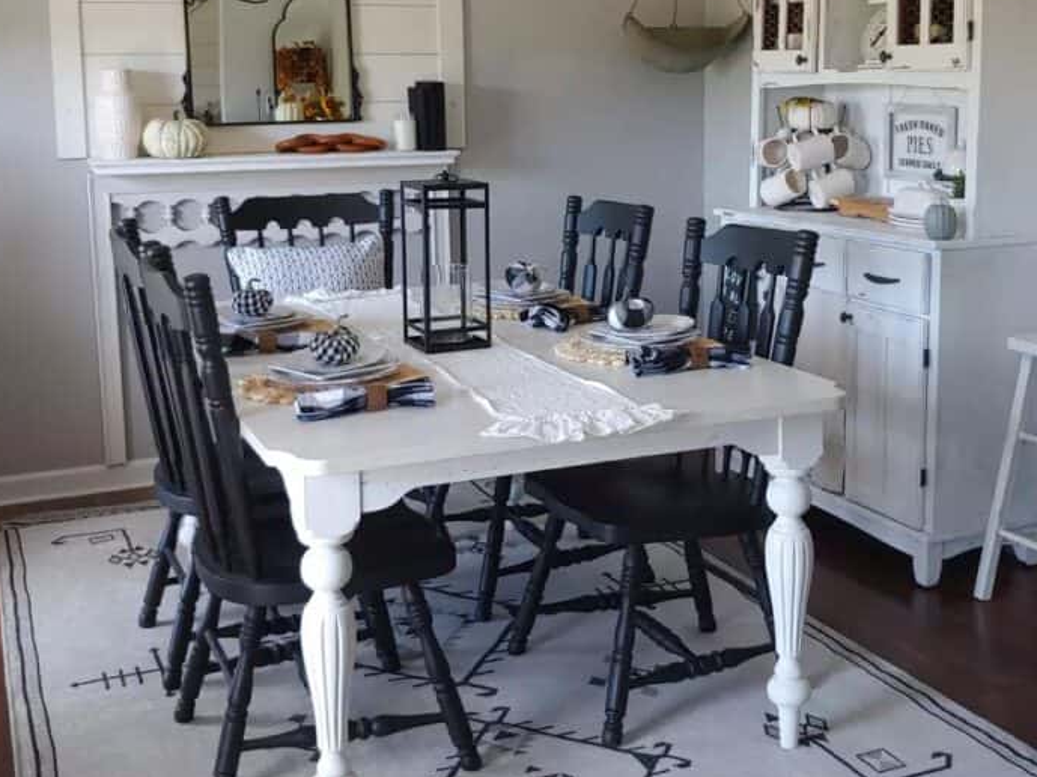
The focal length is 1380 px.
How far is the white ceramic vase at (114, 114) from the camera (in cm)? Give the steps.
Opposite edges: (114, 69), (119, 160)
Real span ~ 29.1 cm
Span in pixels = sqrt((119 - 114)**2 + (160 - 69)**2) = 91 px
Depth = focal length * real span / span in pixels = 1380 * 29.1 / 91 = 441.3 cm
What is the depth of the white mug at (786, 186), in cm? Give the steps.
Opposite edges: (759, 189), (806, 189)
Real span ~ 14.7 cm
Span in pixels = 806 - 759 = 47 px
Depth = focal length * real span / span in pixels = 1380 * 14.7 / 47 = 431.6 cm
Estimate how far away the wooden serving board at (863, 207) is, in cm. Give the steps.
Opposite edges: (836, 204), (890, 211)
Real span ~ 16.1 cm
Span in pixels = sqrt((890 - 836)**2 + (211 - 204)**2) = 54 px
Depth = focal length * real span / span in pixels = 1380 * 16.1 / 54 = 411.4 cm
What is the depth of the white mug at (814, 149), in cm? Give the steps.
Opposite edges: (787, 152), (848, 149)
Real span ~ 19.1 cm
Span in pixels = sqrt((848 - 787)**2 + (152 - 149)**2) = 61 px
Depth = focal length * real span / span in pixels = 1380 * 19.1 / 61 = 432.1 cm
